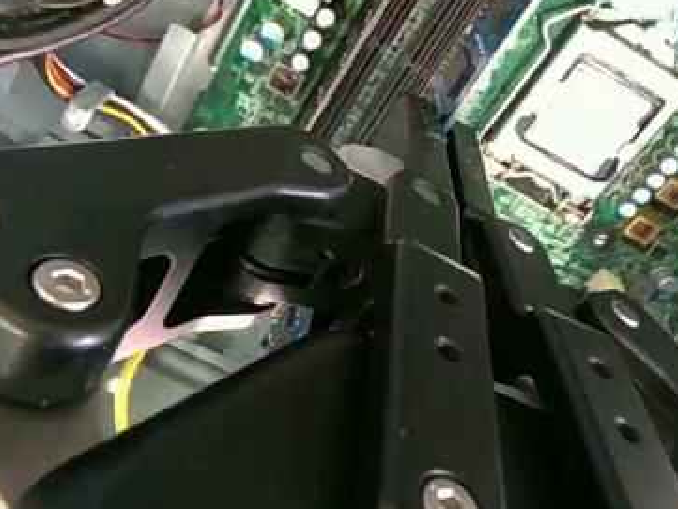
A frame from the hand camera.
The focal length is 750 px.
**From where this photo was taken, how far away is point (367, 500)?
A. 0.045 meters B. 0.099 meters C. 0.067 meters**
C.

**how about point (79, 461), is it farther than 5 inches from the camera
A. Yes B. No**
B.

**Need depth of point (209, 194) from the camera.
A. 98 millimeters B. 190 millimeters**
A.

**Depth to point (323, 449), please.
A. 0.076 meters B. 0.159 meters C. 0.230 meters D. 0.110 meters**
A.

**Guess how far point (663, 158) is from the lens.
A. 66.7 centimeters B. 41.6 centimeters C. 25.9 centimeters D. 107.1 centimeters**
C.

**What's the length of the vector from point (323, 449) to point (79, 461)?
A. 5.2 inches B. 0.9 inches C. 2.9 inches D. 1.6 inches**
B.

